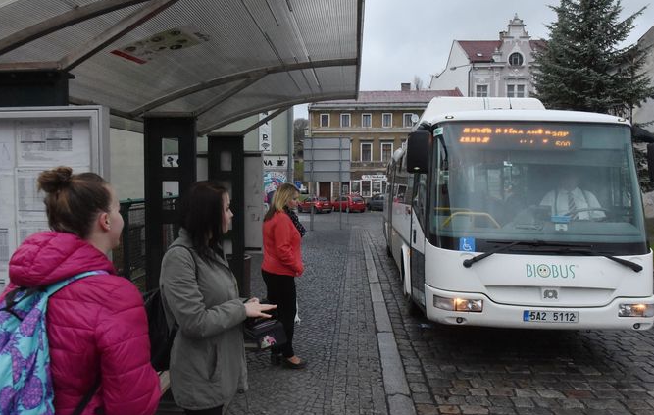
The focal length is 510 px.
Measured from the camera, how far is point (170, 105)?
771cm

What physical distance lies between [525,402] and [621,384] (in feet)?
3.75

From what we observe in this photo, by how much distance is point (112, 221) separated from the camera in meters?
1.85

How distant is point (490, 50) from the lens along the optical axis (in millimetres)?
57010

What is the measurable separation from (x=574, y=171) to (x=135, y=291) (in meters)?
4.78

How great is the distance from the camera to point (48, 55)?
16.4 feet

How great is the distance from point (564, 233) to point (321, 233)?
53.2ft

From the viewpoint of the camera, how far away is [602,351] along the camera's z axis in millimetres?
5846

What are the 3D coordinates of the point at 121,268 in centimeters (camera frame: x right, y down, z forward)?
(-260, 77, 652)

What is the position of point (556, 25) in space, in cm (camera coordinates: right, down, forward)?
(849, -675, 1901)

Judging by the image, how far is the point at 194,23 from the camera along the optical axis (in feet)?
17.0

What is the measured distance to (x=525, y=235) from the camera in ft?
16.4

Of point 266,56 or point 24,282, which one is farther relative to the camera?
point 266,56

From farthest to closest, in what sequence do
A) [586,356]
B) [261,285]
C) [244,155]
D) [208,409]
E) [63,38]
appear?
[261,285], [244,155], [586,356], [63,38], [208,409]

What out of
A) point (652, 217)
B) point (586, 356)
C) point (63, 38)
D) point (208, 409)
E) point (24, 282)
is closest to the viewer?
point (24, 282)

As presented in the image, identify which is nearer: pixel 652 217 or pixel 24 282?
pixel 24 282

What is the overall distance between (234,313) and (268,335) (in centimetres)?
34

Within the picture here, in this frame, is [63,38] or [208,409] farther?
[63,38]

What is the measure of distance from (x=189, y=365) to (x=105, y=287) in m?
0.96

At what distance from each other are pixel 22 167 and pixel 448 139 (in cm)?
393

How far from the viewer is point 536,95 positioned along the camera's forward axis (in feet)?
66.1

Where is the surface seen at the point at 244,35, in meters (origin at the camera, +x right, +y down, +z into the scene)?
(-0.92, -1.91, 5.74)

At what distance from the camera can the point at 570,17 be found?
18.5 meters
